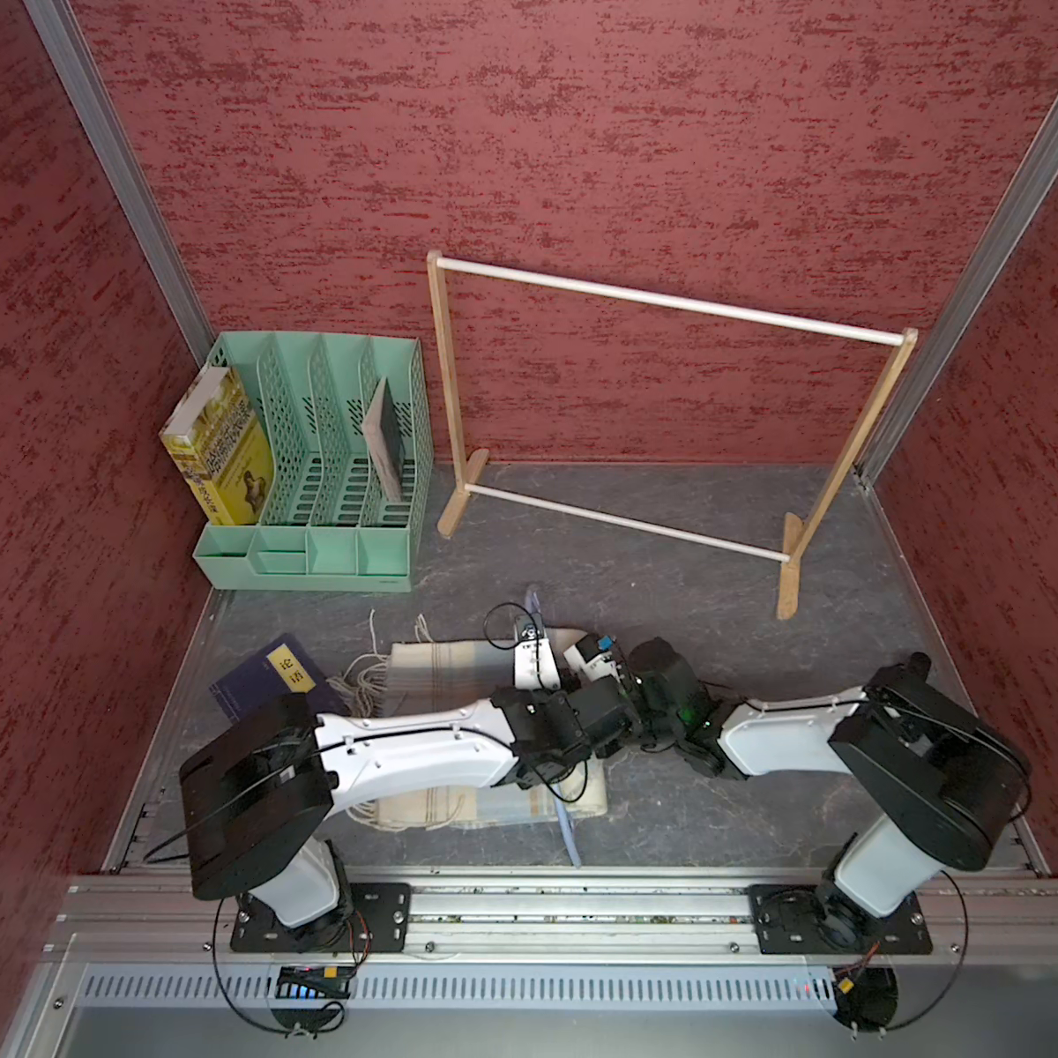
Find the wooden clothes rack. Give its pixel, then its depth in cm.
(469, 464), 122.5 cm
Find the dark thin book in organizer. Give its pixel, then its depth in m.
(381, 429), 1.032 m
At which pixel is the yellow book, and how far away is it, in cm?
(215, 437), 95.7 cm
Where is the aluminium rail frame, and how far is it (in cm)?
(495, 965), 74.4 cm
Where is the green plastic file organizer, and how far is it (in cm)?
(331, 531), 101.3 cm
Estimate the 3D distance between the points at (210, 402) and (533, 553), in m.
0.56
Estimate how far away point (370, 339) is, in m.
1.05
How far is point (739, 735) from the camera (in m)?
0.64
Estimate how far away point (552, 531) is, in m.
1.14
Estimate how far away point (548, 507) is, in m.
1.14
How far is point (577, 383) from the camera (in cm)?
113.0
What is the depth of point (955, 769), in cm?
48.1
